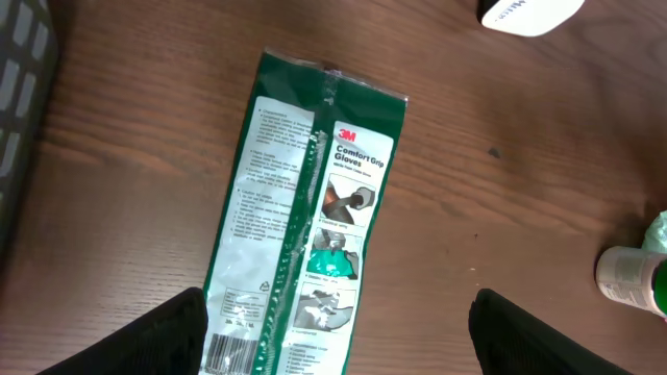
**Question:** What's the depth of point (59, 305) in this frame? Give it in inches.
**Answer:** 9.6 inches, roughly.

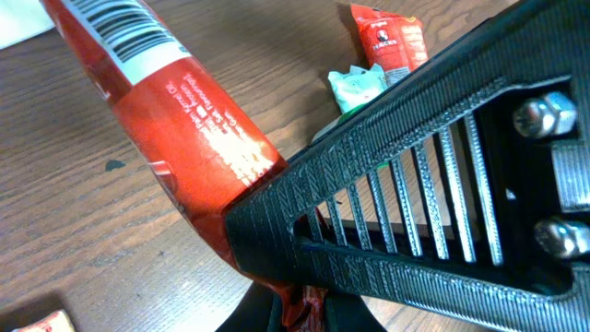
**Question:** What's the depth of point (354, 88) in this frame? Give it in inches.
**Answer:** 14.5 inches, roughly.

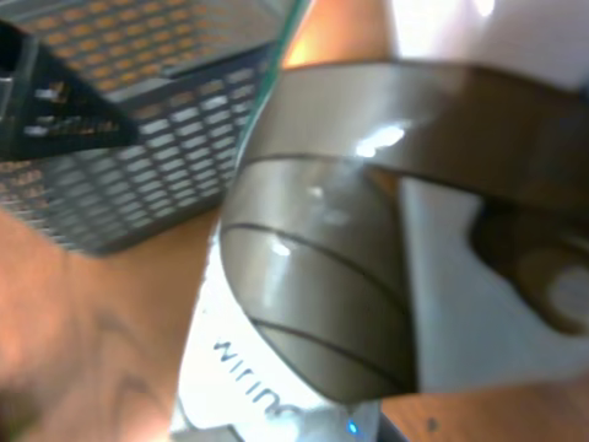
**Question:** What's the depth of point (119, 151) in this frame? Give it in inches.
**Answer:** 17.2 inches, roughly.

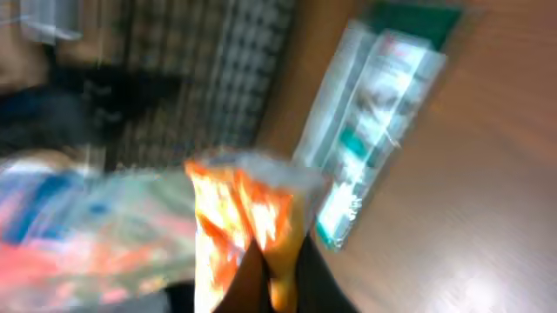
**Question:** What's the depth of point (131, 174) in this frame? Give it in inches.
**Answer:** 17.6 inches, roughly.

